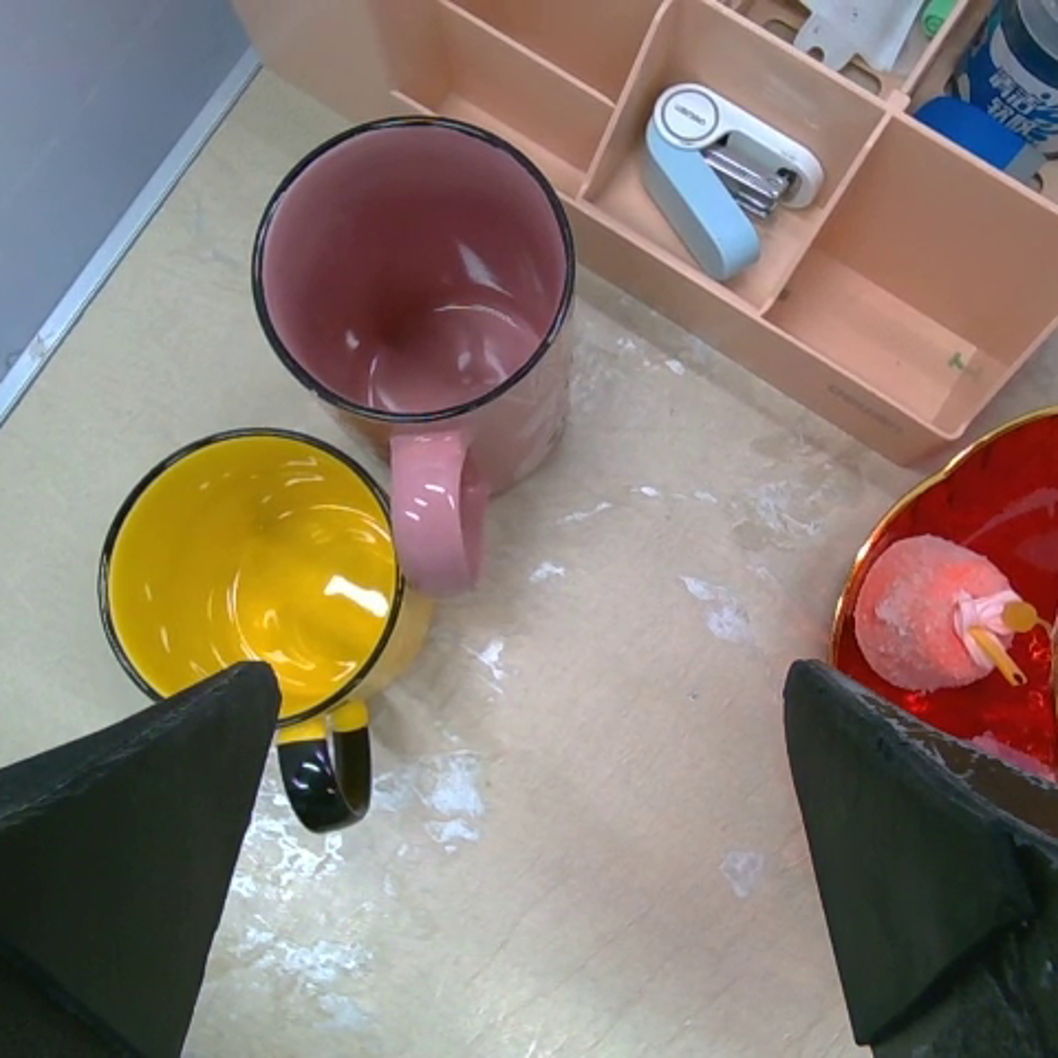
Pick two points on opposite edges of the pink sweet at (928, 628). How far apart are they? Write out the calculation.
Physical size ≈ 5.5 cm
Edge pixels: (899, 687), (968, 549)
Apparent size = √((968 − 899)² + (687 − 549)²) = 154 px
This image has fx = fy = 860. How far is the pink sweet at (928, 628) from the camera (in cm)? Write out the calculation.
Depth = focal length × physical size ÷ apparent size = 860 × 5.5 ÷ 154 = 30.7 cm
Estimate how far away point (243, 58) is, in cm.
38.3
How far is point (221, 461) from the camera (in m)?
0.260
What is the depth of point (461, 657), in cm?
33.0
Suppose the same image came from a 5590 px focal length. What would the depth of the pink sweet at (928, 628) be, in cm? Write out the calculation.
Depth = focal length × physical size ÷ apparent size = 5590 × 5.5 ÷ 154 = 199.6 cm
